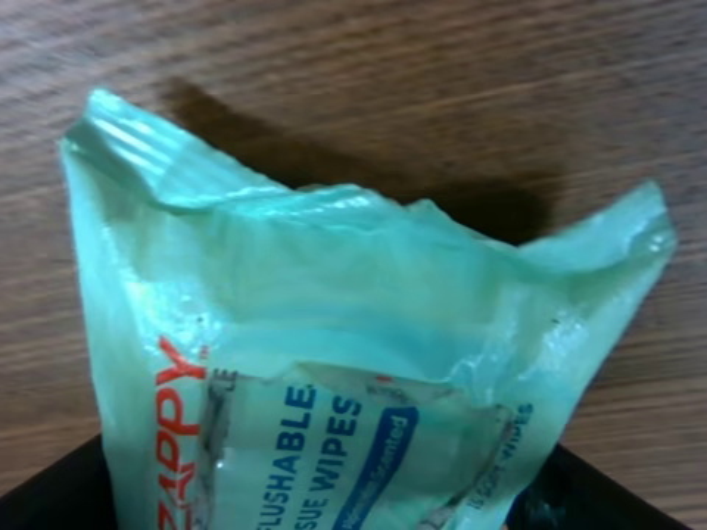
Report the depth value at the spot at pixel (249, 100). Answer in a sentence. -> The spot at pixel (249, 100) sits about 2.9 inches away.
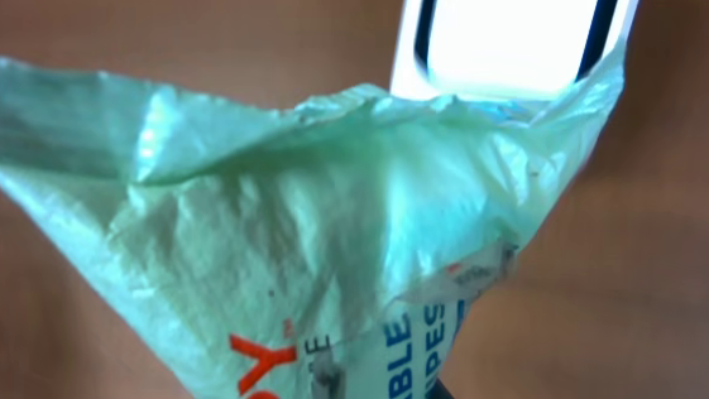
Report the depth value at the spot at pixel (657, 220). Answer in a sentence. -> The spot at pixel (657, 220) sits about 8.4 inches away.
